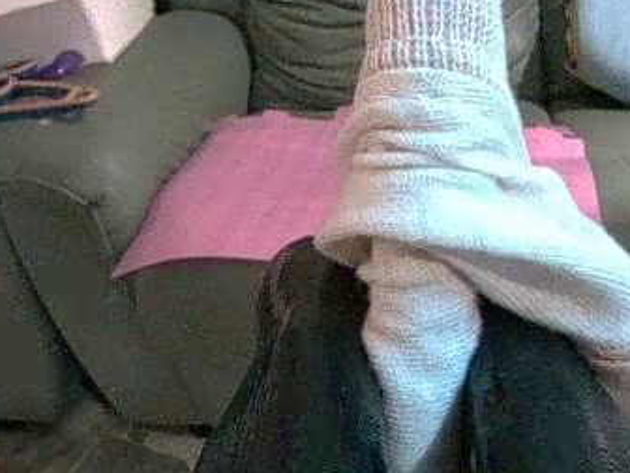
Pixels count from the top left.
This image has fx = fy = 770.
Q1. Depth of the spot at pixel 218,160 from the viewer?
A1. The camera is 1083 millimetres from the spot at pixel 218,160.

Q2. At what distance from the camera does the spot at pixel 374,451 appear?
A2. The camera is 60 millimetres from the spot at pixel 374,451.

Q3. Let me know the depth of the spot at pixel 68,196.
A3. Maybe 969 millimetres.

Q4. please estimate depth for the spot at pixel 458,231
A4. I'd estimate 69 millimetres.

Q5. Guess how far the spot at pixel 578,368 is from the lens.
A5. The spot at pixel 578,368 sits about 67 millimetres away.

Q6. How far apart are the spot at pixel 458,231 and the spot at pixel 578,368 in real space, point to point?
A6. Around 16 millimetres, point to point.

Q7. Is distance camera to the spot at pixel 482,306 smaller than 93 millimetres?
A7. Yes.

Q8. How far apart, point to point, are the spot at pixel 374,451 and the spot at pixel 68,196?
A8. Estimated: 965 millimetres.

